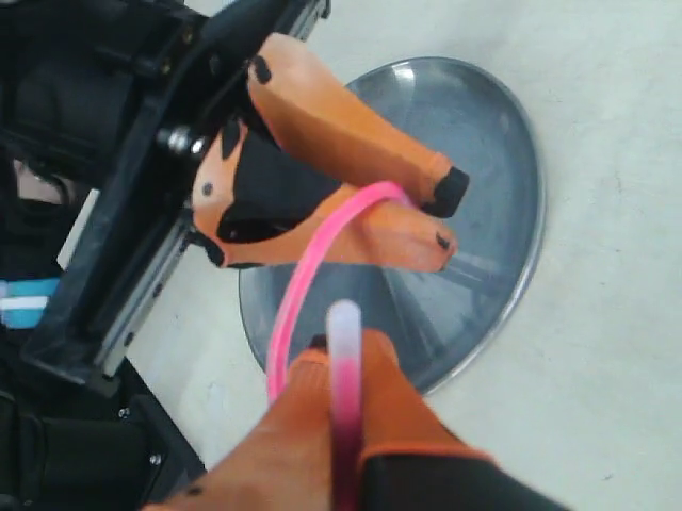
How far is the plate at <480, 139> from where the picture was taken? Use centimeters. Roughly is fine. Roughly 32 cm.
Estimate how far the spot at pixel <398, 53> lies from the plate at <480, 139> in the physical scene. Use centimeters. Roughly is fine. Roughly 12 cm.
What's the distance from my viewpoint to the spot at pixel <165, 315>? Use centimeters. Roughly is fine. Roughly 52 cm.
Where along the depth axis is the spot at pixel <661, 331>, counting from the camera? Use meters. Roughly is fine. Roughly 0.23 m.
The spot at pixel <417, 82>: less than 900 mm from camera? Yes.
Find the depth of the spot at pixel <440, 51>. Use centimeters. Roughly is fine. Roughly 37 cm.
